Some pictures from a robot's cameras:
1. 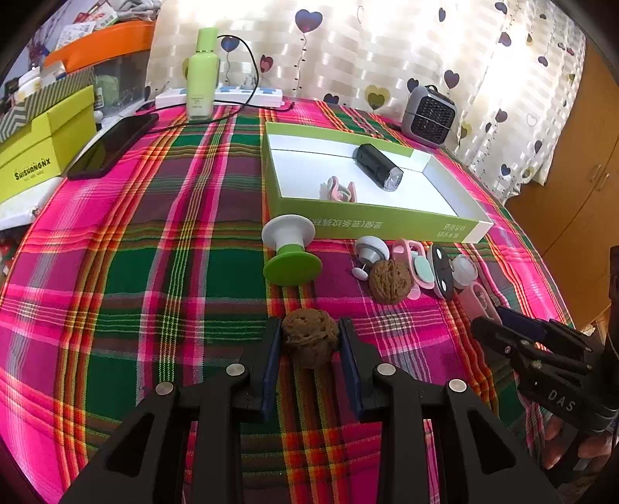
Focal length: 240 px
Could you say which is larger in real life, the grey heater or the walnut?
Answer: the grey heater
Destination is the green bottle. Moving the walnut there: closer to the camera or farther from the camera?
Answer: farther
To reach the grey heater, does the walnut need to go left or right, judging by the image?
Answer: right
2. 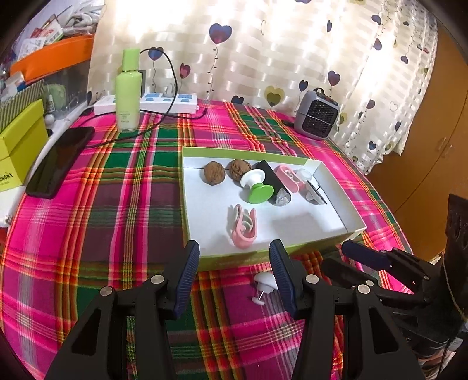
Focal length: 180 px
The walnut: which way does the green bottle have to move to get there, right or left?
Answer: right
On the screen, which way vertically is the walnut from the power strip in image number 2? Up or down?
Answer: down
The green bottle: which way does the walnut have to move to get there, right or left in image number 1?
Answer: left
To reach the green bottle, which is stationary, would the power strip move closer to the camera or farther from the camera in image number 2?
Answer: closer
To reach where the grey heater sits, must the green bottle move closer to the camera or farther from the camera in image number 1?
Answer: farther
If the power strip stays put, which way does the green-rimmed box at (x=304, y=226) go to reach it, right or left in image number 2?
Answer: left
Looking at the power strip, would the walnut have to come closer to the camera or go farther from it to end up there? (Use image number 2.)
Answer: farther
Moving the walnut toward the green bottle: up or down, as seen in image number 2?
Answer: up
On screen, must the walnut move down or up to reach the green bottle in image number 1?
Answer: up
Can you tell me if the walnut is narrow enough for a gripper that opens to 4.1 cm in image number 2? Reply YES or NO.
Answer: YES
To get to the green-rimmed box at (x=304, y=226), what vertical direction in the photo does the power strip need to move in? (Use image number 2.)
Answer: down
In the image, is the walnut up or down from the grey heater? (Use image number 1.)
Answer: down
